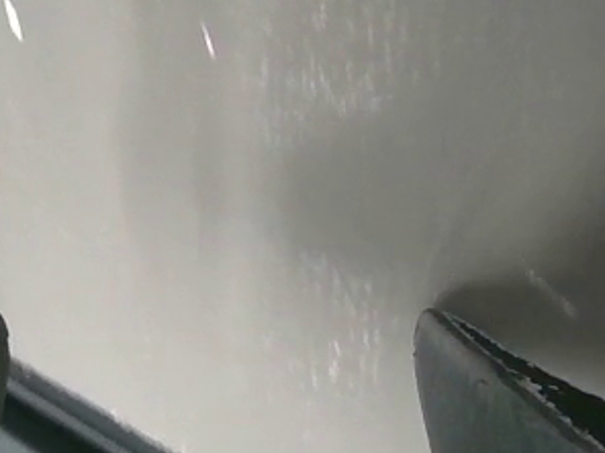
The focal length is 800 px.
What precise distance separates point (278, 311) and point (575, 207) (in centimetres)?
7.1

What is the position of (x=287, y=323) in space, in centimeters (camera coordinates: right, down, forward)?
(-0.4, 2.1, 17.6)

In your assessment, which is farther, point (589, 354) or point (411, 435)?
point (411, 435)

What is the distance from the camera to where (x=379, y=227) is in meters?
0.15

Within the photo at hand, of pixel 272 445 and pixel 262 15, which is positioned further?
pixel 272 445

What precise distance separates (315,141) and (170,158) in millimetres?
40

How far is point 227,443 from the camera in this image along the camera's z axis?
0.21 m

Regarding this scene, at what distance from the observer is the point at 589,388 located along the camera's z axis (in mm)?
140

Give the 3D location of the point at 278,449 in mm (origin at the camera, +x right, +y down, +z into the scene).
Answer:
(-6, 55, 196)

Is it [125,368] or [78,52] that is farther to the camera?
[125,368]

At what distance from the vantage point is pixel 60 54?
0.601ft

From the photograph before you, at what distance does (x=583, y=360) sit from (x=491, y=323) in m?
0.02

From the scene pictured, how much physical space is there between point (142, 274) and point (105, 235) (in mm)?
14

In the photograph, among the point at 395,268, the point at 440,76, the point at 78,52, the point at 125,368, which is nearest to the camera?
the point at 440,76

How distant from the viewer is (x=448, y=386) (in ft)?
0.43

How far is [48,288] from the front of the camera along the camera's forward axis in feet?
0.75

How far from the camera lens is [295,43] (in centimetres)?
14.5

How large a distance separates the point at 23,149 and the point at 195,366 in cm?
7.3

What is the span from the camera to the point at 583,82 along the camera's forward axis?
119 mm

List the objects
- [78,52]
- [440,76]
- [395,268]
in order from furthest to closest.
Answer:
[78,52] → [395,268] → [440,76]

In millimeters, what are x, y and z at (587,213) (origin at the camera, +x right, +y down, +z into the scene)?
(44, -2, 127)

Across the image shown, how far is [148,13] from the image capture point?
16.2cm
